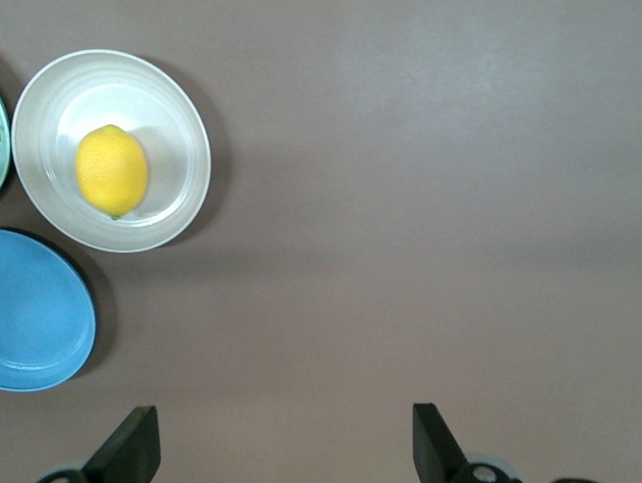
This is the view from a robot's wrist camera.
### In this picture, how far from the camera is the surface at [144, 16], in inches? Tell me briefly.
17 inches, roughly.

### Which is more close to camera, the surface at [299, 57] or the surface at [185, 399]? Tell me briefly.
That's the surface at [299, 57].

### please estimate depth for the surface at [35, 446]
(in inches) Tell me briefly.
Its depth is about 21 inches.

### What's the distance to the surface at [380, 205] from the camera position, in inches? Tell me briefly.
Roughly 18 inches from the viewpoint.

### From the camera's point of view, is the surface at [321, 235] more than 30 inches away?
Nope

### Depth reading at the surface at [556, 103], in inches? Tell me briefly.
About 17 inches from the camera.

### Calculate the distance from the surface at [321, 235] to the surface at [556, 103]. (in inches) Tell me briefly.
Best guess: 11 inches.

